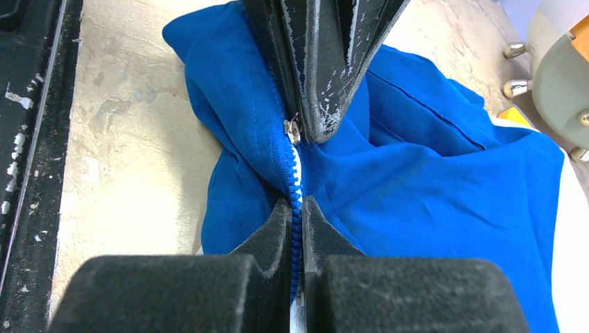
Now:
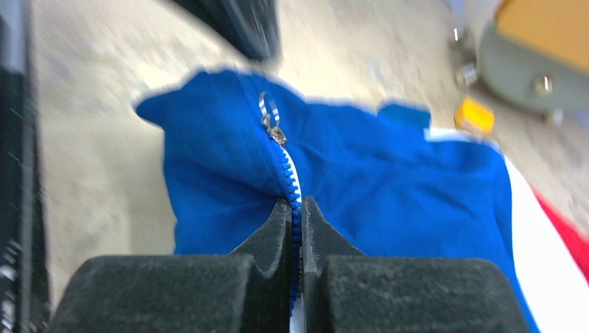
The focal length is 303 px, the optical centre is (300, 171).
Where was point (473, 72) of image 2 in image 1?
[524, 86]
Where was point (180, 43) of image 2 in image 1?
out of view
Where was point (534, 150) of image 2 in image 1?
hidden
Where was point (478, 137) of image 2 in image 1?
hidden
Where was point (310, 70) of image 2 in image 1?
hidden
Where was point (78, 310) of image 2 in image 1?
on the gripper
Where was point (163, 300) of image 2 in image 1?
on the gripper
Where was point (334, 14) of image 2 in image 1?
out of view
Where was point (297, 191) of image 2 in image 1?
moved
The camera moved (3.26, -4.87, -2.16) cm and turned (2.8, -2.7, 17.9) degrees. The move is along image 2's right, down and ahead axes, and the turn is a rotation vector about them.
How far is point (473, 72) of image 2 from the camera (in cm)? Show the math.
In image 1: (524, 86)
Lens distortion: small
Without the rotation = (524, 86) rotated by (-2.8, 2.7, -17.9) degrees = (506, 31)
Shift in y = 31 - 72 = -41 px
Pixels from centre = 31 - 171 = -140 px
Depth = (focal length * move down - pixels from centre * move ahead) / shift = (303 * (-4.87) - (-140) * (-2.16)) / (-41) = (-1475.61 - 302.4) / (-41) = -1778.01 / (-41) = 43.4 cm
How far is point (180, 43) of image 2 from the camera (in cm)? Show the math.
In image 1: out of view, so can't triangulate
Estimated depth: about 32.1 cm
